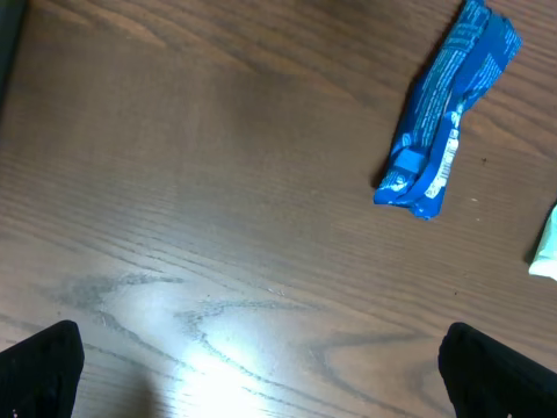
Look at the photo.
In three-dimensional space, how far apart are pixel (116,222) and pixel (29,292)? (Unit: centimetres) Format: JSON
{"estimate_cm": 9.3}
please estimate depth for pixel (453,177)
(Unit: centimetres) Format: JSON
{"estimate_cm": 34.1}
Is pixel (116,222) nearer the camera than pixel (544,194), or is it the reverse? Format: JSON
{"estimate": "pixel (116,222)"}
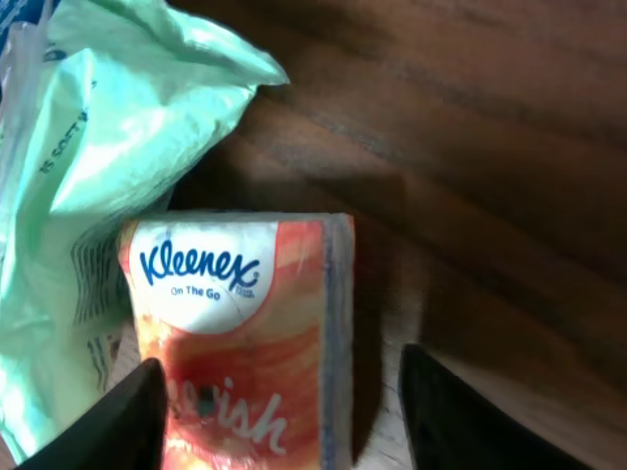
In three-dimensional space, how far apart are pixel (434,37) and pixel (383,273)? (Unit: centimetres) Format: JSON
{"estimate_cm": 5.7}
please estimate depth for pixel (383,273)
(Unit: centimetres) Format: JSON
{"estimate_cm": 10.9}
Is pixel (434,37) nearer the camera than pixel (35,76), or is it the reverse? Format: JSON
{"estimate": "pixel (35,76)"}
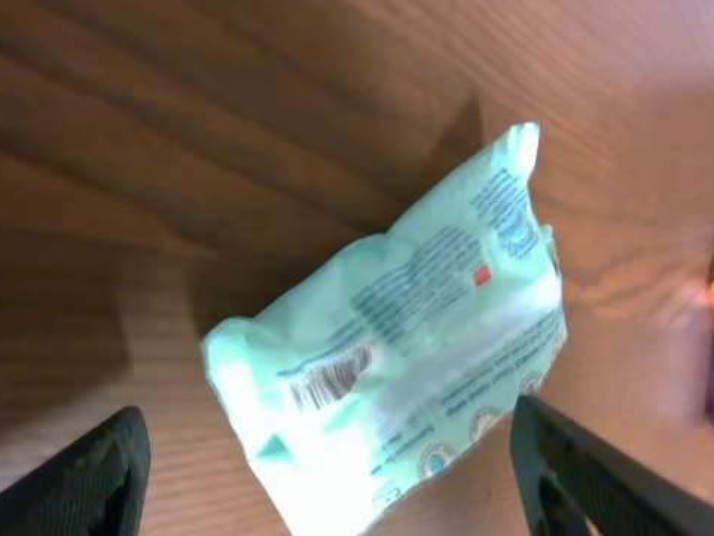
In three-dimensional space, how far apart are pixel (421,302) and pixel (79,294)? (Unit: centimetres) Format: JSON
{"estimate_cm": 8.9}
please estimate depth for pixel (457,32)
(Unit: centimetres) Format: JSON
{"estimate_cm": 17.9}
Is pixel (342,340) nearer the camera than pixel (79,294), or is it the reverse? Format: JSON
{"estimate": "pixel (79,294)"}
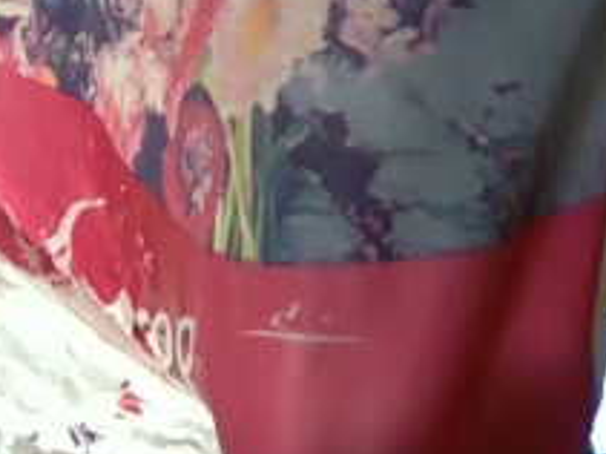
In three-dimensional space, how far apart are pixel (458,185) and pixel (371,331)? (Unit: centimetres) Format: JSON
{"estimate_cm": 1.0}
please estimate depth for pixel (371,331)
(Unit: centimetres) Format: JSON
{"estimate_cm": 5.6}
